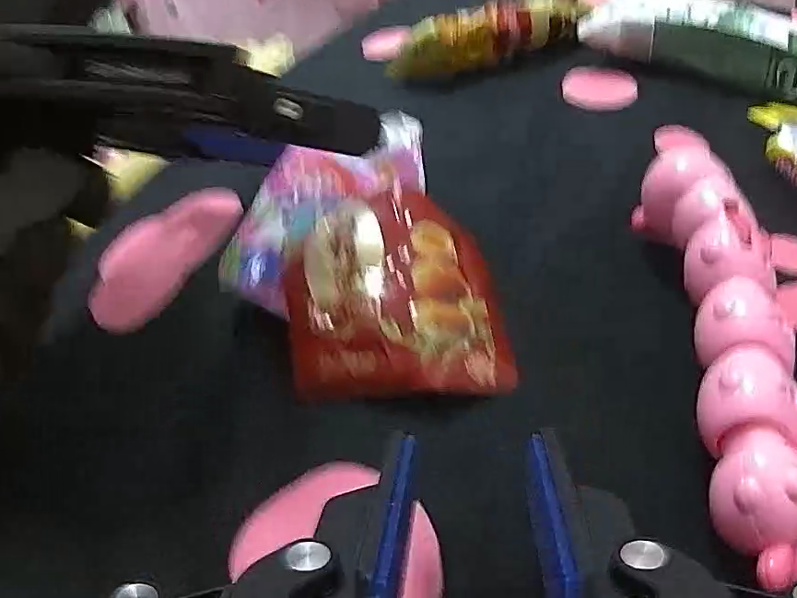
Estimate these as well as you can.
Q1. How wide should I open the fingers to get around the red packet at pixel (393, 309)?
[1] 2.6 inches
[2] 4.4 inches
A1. 1

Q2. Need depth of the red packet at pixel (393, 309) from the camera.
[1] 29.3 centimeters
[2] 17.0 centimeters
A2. 2

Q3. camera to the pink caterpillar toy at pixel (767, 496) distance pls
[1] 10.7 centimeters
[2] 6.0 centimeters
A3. 1

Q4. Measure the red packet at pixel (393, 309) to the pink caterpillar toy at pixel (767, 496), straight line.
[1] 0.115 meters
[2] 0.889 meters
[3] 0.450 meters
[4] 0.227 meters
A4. 1

